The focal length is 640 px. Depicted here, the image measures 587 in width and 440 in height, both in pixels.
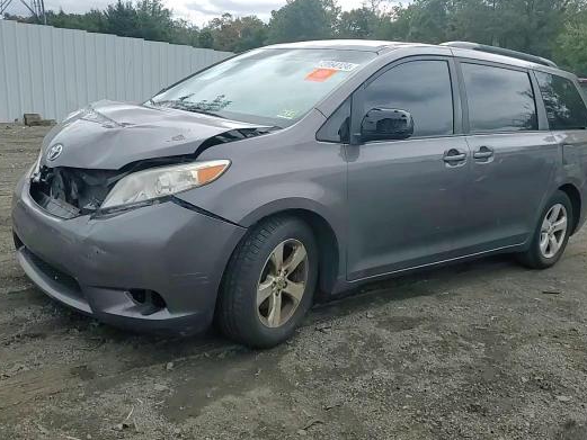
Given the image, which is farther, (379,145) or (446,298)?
(446,298)

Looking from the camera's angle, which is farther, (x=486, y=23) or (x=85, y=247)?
(x=486, y=23)

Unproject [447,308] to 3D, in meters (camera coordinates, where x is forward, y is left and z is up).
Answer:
(4.46, -1.08, -0.62)

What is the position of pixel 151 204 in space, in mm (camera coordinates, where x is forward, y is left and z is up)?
(3079, 684, 76)

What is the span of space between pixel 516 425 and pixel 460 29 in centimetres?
4939

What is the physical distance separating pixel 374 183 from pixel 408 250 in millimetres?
605

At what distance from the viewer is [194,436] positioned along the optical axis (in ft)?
8.87

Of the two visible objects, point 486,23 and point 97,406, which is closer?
point 97,406

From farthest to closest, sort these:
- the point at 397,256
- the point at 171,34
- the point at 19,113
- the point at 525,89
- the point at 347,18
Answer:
1. the point at 347,18
2. the point at 171,34
3. the point at 19,113
4. the point at 525,89
5. the point at 397,256

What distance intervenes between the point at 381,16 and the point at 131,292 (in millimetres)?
65343

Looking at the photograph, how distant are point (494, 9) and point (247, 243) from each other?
50.2 m

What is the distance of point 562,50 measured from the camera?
1157 inches

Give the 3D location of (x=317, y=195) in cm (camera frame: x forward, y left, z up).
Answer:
(355, -13, 14)

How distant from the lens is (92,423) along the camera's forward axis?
8.91 feet

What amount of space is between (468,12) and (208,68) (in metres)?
46.9

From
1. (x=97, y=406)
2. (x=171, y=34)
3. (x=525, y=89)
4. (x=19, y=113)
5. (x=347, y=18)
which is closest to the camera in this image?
(x=97, y=406)

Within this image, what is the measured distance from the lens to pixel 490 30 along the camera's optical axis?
150 ft

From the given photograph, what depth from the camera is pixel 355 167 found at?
3764 millimetres

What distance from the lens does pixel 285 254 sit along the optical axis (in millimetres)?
3539

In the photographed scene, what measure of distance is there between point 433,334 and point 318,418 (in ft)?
4.31

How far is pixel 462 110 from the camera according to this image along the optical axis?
4598mm

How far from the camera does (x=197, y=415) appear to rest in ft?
9.38

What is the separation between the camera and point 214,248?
10.3ft
